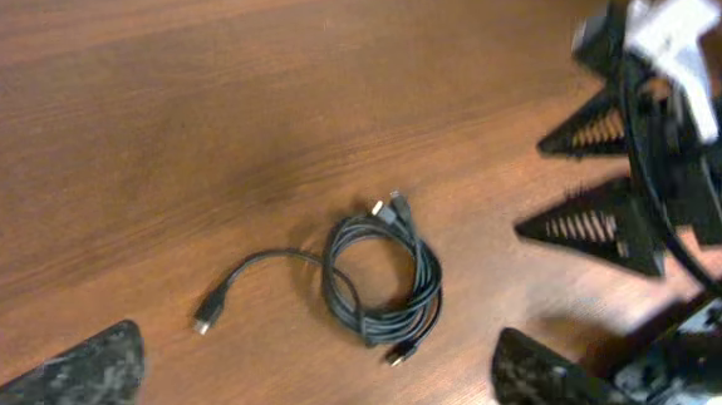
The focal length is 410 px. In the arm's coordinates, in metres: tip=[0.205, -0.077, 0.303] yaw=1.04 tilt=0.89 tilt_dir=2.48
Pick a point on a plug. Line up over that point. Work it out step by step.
Plug: at (206, 315)
Going straight down, the gripper lands at: (269, 375)
Gap right in the image ≈ -0.064 m
Gap up in the image ≈ 0.053 m
Image right, in the arm's axes = (cos(yaw), sin(yaw)) = (cos(1.04), sin(1.04)) = (0.506, 0.862)
Image up, in the arm's axes = (-sin(yaw), cos(yaw)) = (-0.862, 0.506)
Move = gap right × image right + gap up × image up = -0.064 × (0.506, 0.862) + 0.053 × (-0.862, 0.506) = (-0.078, -0.028) m
New position = tip + move = (0.205, -0.077) + (-0.078, -0.028) = (0.127, -0.105) m
Length of the move = √((-0.078)² + (-0.028)²) = 0.083 m
Lined up to begin with (within 0.02 m)? 0.083 ≥ 0.02, so no
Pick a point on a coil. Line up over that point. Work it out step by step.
Coil: at (433, 284)
Going straight down, the gripper lands at: (269, 375)
Gap right in the image ≈ 0.164 m
Gap up in the image ≈ 0.090 m
Image right, in the arm's axes = (cos(yaw), sin(yaw)) = (cos(1.04), sin(1.04)) = (0.506, 0.862)
Image up, in the arm's axes = (-sin(yaw), cos(yaw)) = (-0.862, 0.506)
Move = gap right × image right + gap up × image up = 0.164 × (0.506, 0.862) + 0.090 × (-0.862, 0.506) = (0.005, 0.187) m
New position = tip + move = (0.205, -0.077) + (0.005, 0.187) = (0.210, 0.110) m
Length of the move = √(0.005² + 0.187²) = 0.187 m
Lined up to begin with (within 0.02 m)? 0.187 ≥ 0.02, so no
